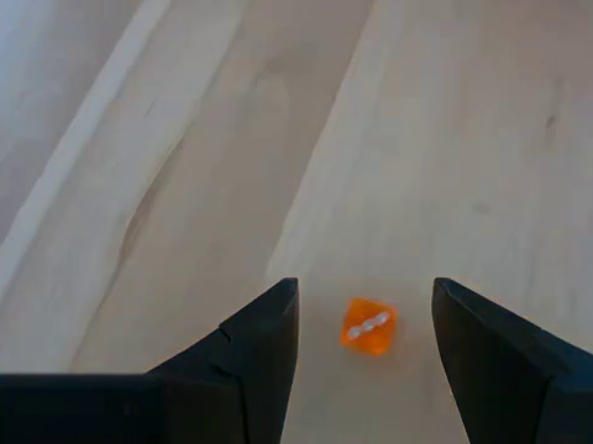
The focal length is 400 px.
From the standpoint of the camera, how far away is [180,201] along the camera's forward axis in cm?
14.0

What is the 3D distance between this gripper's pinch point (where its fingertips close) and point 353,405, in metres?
0.033

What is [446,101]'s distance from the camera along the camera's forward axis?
0.451 ft

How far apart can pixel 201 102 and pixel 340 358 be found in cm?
10.3

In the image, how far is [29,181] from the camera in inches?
5.92

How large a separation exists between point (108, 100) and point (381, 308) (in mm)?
127

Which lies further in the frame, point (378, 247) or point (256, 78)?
point (256, 78)

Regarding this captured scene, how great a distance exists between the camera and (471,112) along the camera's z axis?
135 millimetres

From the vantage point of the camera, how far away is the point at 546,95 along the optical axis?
13.3 centimetres

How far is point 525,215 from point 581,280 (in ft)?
0.082

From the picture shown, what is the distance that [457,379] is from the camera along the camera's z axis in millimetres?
88

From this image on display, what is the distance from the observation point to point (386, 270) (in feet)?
0.403

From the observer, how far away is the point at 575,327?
0.110 metres

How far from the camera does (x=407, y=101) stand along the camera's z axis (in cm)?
13.9

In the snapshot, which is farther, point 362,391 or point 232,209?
point 232,209

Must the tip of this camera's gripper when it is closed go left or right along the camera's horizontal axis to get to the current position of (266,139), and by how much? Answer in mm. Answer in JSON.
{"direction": "left", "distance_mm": 28}

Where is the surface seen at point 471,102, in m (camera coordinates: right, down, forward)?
(0.061, -0.042, 0.136)

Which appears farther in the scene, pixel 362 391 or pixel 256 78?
pixel 256 78

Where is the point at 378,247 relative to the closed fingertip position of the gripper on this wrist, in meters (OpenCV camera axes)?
(0.008, -0.012, 0.017)

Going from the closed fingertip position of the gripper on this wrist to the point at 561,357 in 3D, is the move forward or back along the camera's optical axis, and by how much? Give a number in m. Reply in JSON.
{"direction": "back", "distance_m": 0.047}

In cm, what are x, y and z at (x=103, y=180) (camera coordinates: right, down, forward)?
(-6.8, -1.5, 14.6)

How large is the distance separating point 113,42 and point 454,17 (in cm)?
13.4

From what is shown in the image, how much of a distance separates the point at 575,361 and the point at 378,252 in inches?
2.70

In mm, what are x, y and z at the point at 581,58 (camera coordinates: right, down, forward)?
(102, -59, 135)

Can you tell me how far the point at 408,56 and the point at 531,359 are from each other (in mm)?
119
